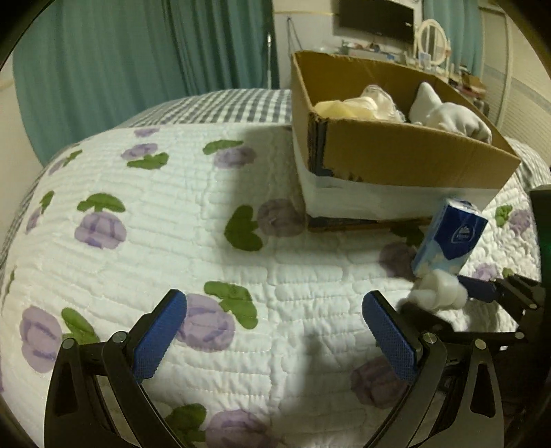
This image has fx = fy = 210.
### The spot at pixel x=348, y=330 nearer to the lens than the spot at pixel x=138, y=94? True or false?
true

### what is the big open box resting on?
the open box is sitting on the bed, on top of the floral bedding.

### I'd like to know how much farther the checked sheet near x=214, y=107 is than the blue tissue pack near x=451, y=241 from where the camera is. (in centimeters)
19.4 centimetres

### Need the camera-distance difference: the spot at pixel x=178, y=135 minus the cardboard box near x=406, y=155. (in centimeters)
14.5 centimetres

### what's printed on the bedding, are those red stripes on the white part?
no, the white part has purple flowers and green leaves on it.

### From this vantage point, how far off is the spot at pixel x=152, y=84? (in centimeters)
109.8 centimetres

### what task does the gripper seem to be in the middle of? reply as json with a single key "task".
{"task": "handling items on the bed around an open box"}

